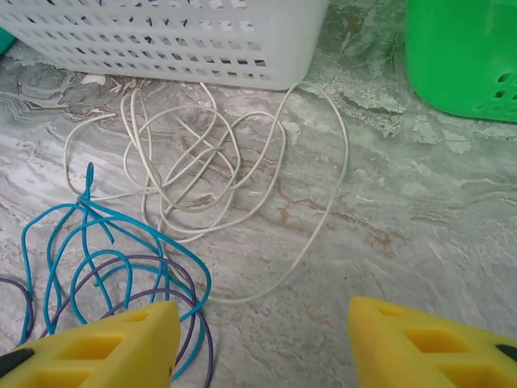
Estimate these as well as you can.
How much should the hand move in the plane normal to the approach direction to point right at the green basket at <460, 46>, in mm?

79 mm right; 72 mm up

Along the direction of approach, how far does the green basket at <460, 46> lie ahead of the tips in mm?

68 mm

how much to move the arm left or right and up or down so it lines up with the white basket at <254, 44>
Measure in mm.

3 mm left; 73 mm up

